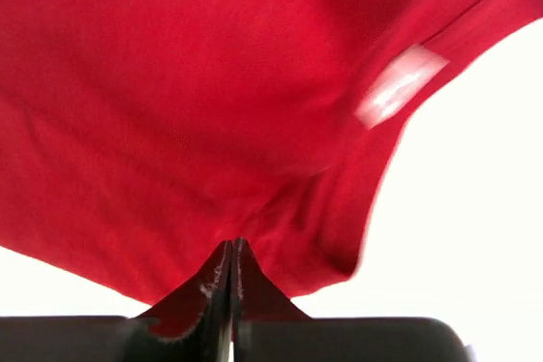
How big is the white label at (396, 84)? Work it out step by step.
Physical span ≈ 3.9 cm
Opposite edges: (360, 120), (431, 51)
Apparent span = √((431 − 360)² + (120 − 51)²) = 99 px
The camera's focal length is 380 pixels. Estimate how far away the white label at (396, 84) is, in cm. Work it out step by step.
Distance = focal length × physical span / apparent span = 380 × 3.9 / 99 = 15.0 cm
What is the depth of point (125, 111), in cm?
15.0
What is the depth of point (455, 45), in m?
0.158
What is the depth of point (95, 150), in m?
0.157
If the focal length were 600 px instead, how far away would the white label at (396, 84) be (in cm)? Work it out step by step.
Distance = focal length × physical span / apparent span = 600 × 3.9 / 99 = 23.6 cm
